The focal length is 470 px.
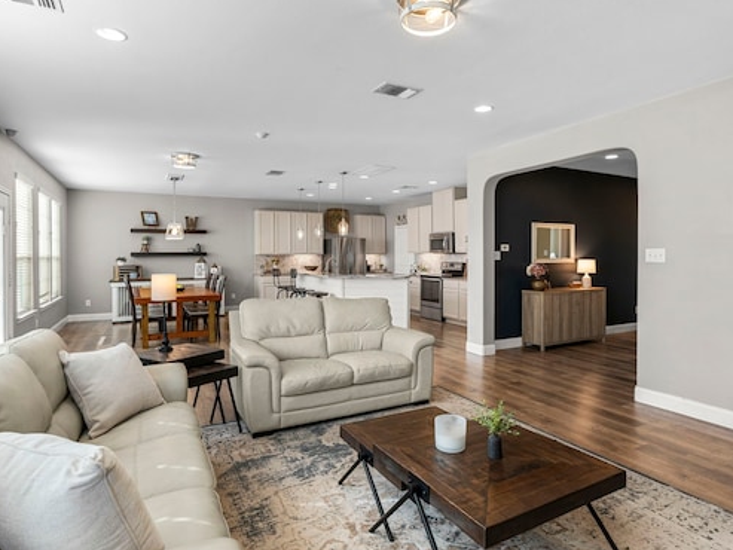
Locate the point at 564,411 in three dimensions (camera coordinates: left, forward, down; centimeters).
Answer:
(-163, 388, 112)

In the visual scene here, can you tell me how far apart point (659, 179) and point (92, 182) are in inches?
336

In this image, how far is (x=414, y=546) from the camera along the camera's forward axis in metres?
2.13

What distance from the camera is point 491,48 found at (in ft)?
9.63

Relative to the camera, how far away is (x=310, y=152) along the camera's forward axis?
19.6ft

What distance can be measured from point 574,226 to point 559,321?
1669 mm

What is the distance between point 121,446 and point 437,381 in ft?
10.6

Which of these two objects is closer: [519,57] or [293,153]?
[519,57]

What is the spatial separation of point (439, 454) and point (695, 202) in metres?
3.07

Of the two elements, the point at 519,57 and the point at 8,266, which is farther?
the point at 8,266

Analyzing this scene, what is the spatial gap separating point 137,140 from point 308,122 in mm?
2128

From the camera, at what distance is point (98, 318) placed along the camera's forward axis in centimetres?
943

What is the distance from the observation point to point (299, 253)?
11.1m

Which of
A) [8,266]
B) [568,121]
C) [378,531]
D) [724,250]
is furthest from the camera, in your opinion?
[8,266]

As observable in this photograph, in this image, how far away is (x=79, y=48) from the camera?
117 inches

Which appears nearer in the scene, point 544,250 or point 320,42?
point 320,42

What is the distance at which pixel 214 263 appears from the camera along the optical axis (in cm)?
1035

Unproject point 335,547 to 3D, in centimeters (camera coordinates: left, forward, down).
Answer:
(14, 213, 121)

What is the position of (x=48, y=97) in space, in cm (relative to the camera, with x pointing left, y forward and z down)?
(261, 391, -146)

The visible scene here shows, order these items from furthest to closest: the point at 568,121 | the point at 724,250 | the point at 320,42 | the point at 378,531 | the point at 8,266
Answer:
the point at 8,266
the point at 568,121
the point at 724,250
the point at 320,42
the point at 378,531

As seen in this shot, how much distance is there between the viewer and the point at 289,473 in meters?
2.81

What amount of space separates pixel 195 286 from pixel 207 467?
806cm

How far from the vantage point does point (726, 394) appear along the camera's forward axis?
11.6 ft
